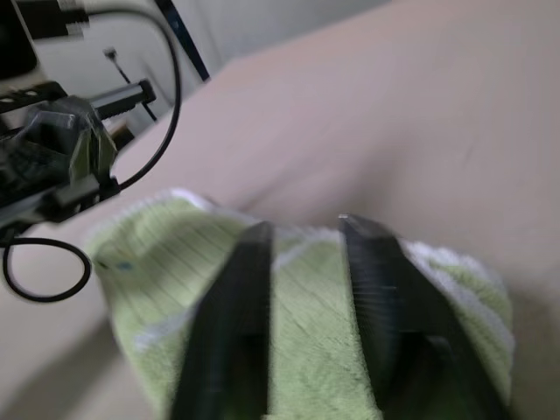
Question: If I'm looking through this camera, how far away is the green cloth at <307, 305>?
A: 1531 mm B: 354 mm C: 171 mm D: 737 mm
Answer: C

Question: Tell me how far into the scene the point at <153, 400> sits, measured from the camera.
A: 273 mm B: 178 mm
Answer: B

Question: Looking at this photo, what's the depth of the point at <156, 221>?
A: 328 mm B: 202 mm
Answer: A

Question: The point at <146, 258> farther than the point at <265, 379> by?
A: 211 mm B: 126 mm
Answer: A

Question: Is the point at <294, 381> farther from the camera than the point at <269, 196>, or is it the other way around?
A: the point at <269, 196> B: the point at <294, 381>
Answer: A

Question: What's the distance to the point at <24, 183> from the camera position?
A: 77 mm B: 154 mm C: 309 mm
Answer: B

